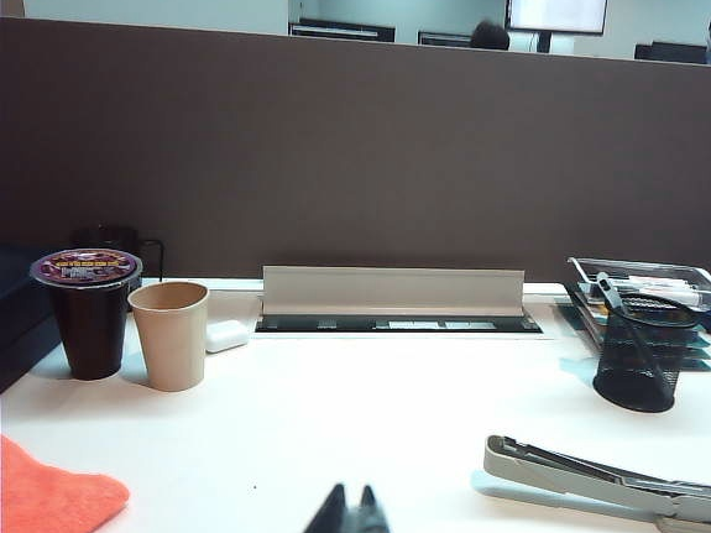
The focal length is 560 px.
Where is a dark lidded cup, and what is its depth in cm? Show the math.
Position in the image: (88, 311)
Endpoints: (78, 249), (122, 355)
Span in the image = √((122 - 78)² + (355 - 249)²) = 115 px
Real span ≈ 11.5 cm
Distance from the camera = focal length × real span / span in the image = 560 × 11.5 / 115 = 56.0 cm
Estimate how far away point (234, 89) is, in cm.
69.7
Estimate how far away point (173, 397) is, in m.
0.55
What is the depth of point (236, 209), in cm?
75.4
